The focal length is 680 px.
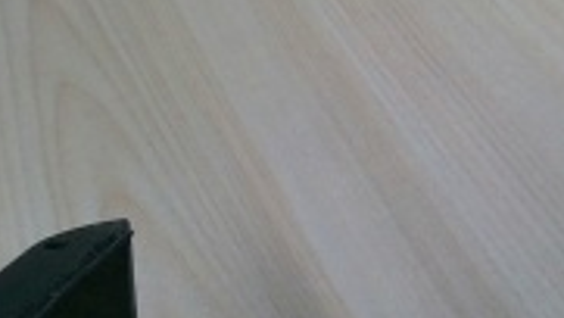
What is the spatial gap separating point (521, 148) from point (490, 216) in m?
0.021

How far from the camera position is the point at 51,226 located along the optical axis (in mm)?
170

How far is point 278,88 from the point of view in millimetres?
182

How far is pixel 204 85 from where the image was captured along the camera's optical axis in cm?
18.8

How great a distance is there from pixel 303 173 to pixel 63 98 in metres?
0.074

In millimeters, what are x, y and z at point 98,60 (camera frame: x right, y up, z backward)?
(-51, 28, -201)

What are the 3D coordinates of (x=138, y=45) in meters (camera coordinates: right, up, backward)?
(-0.040, 0.032, -0.202)

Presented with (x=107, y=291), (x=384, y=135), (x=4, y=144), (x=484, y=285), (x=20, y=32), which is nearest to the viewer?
(x=107, y=291)

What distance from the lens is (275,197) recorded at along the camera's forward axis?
0.533 feet

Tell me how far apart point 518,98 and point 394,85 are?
0.104 feet

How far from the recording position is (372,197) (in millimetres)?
157

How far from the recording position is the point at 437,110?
0.168m

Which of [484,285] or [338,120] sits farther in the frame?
[338,120]

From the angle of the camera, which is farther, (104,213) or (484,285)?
(104,213)

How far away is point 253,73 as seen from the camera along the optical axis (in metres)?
0.187

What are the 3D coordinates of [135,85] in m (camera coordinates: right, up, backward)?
(-0.039, 0.020, -0.193)

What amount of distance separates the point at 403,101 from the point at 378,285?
51mm

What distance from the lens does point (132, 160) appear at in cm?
17.8

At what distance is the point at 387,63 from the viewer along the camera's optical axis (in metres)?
0.180

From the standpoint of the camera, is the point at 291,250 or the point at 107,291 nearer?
the point at 107,291

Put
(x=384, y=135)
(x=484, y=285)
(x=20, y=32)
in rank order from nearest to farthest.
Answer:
(x=484, y=285) < (x=384, y=135) < (x=20, y=32)
